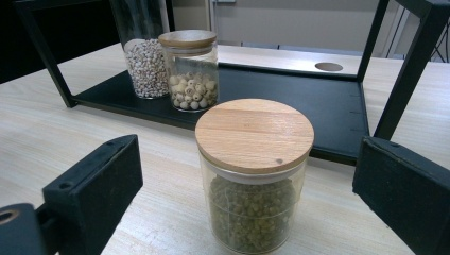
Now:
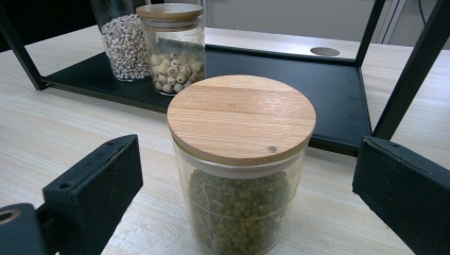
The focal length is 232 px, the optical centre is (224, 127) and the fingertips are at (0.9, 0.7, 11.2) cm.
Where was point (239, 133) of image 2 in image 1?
[253, 148]
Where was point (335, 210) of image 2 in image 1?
[337, 214]
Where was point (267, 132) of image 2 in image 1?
[275, 147]
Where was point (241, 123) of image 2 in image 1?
[254, 140]
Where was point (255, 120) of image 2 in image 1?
[265, 138]
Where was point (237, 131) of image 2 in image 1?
[250, 145]
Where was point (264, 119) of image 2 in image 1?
[273, 137]
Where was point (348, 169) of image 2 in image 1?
[348, 177]
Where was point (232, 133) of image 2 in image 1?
[246, 146]
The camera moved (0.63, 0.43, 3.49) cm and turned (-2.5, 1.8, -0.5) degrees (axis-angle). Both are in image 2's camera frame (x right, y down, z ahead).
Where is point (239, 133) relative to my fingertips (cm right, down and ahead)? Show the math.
Match in image 1: (253, 148)
Lens distortion: small
Without the rotation = (253, 148) rotated by (2.5, -1.8, 0.5) degrees = (245, 138)
Disparity in x = 245 − 239 = 6 px, too small to triangulate
Depth ≈ 11.8 cm
Right of the camera = (x − centre x) × depth / focal length = (239 − 224) × 11.8 / 232 = 0.8 cm
Down from the camera = (y − centre y) × depth / focal length = (133 − 127) × 11.8 / 232 = 0.3 cm
From the fingertips = (right, down, depth) − fingertips = (0.8, 0.3, 11.8) − (0.9, 0.7, 11.2) = (-0.1, -0.4, 0.6) cm
Between the fingers? maybe
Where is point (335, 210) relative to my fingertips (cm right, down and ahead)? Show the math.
Match in image 1: (337, 214)
Lens distortion: small
Without the rotation = (337, 214) rotated by (2.5, -1.8, 0.5) degrees = (326, 202)
Disparity in x = 326 − 335 = -9 px, too small to triangulate
Depth ≈ 20.6 cm
Right of the camera ≈ 10.0 cm
Down from the camera ≈ 7.5 cm
From the fingertips = (right, down, depth) − fingertips = (10.0, 7.5, 20.6) − (0.9, 0.7, 11.2) = (9.1, 6.8, 9.4) cm
Between the fingers? no
